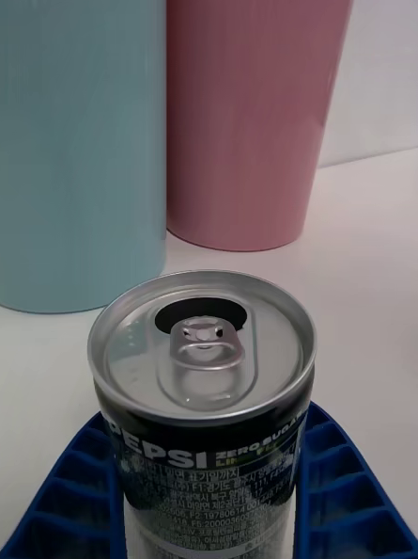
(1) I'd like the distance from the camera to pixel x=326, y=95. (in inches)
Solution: 11.8
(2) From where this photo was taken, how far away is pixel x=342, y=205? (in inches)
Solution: 17.7
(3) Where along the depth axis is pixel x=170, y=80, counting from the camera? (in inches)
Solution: 11.0
